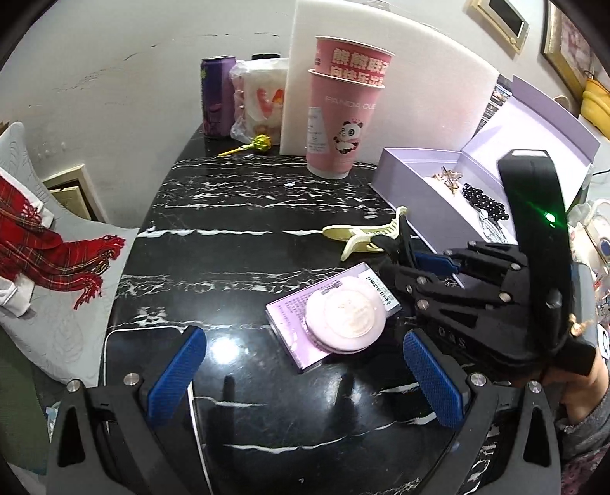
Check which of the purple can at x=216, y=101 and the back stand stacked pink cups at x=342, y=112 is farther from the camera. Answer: the purple can
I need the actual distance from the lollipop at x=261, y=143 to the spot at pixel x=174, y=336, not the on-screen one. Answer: roughly 27 centimeters
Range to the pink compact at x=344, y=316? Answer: roughly 15 centimeters
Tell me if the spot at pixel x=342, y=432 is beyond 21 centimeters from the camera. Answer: nope
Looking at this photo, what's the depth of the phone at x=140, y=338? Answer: roughly 13 centimeters
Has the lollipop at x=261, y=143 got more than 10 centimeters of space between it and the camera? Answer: yep
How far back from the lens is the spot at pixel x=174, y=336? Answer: roughly 14 centimeters
